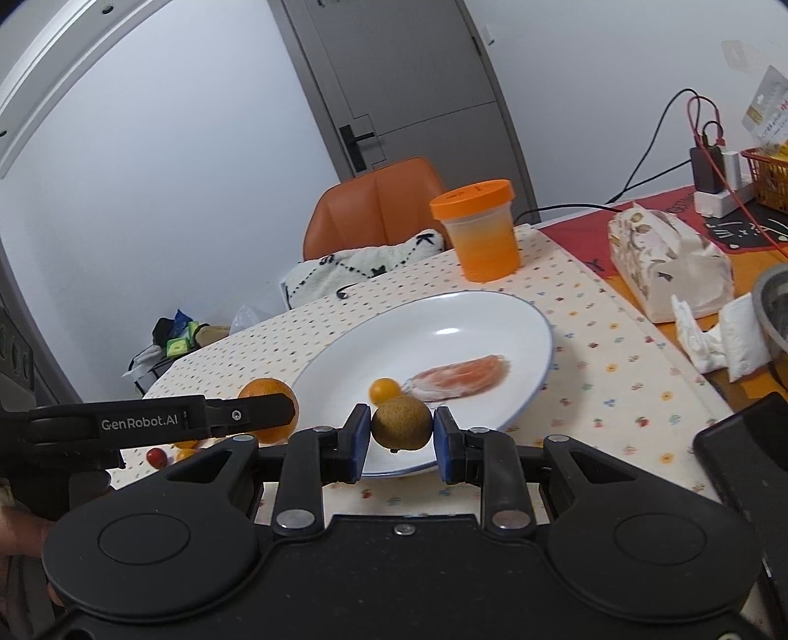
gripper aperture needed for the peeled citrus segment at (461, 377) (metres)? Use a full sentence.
A gripper closing on the peeled citrus segment at (461, 377) needs an opening of about 0.025 metres.
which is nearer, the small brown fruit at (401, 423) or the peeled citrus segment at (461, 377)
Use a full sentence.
Comparing the small brown fruit at (401, 423) with the peeled citrus segment at (461, 377), the nearer to the camera is the small brown fruit.
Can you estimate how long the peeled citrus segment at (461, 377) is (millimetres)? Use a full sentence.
From one end to the other, the peeled citrus segment at (461, 377) is roughly 80 millimetres.
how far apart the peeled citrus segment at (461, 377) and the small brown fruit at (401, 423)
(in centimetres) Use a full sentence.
Going straight from the peeled citrus segment at (461, 377) to the small brown fruit at (401, 423) covers 13.2 centimetres.
